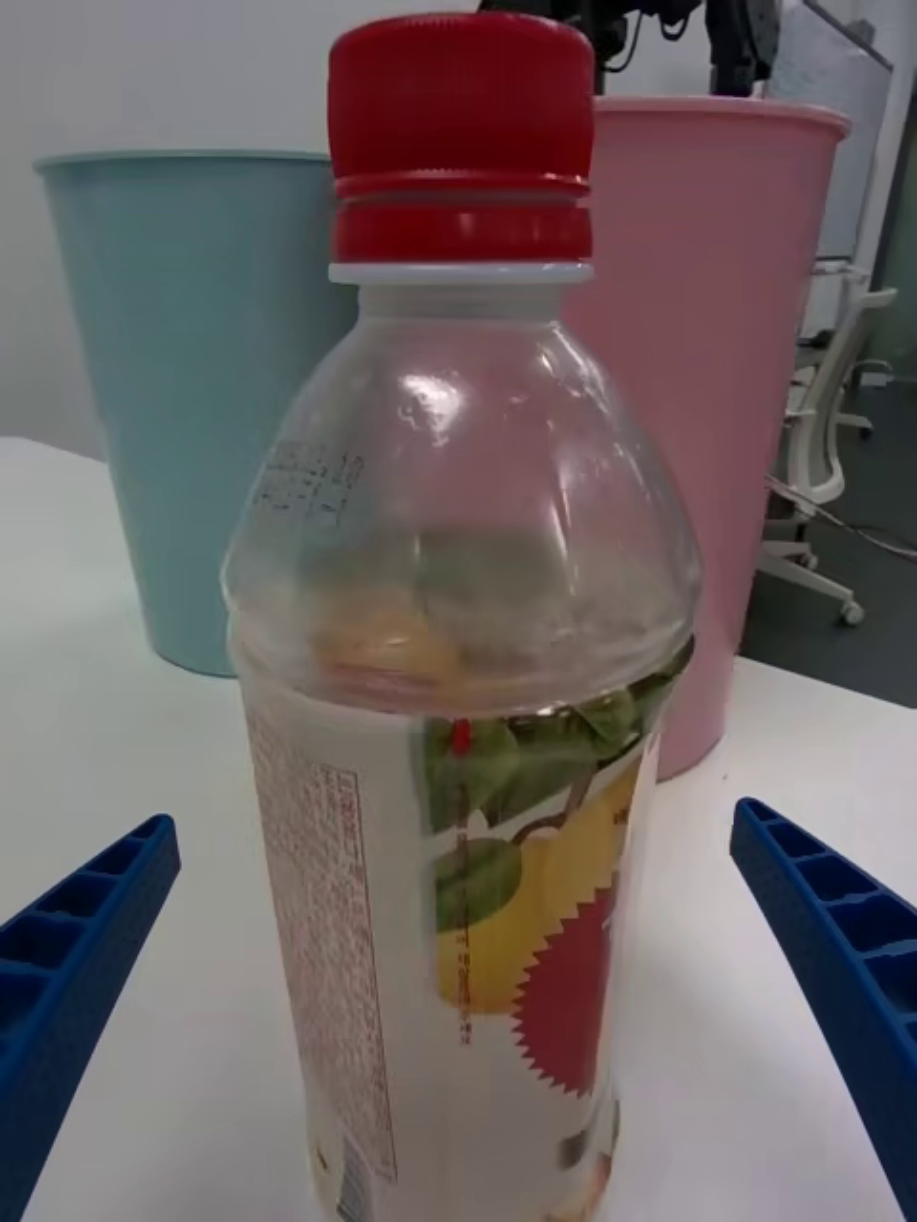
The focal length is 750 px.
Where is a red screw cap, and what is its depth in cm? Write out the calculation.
Location: (461, 142)
Opposite edges: (329, 141), (593, 137)
Size in pixels = √((593 − 329)² + (141 − 137)²) = 264 px
Real size ≈ 2.9 cm
Depth = focal length × real size / size in pixels = 750 × 2.9 / 264 = 8.2 cm
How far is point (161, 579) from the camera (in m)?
0.35
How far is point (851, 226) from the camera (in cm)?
388.1
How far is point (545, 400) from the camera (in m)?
0.09
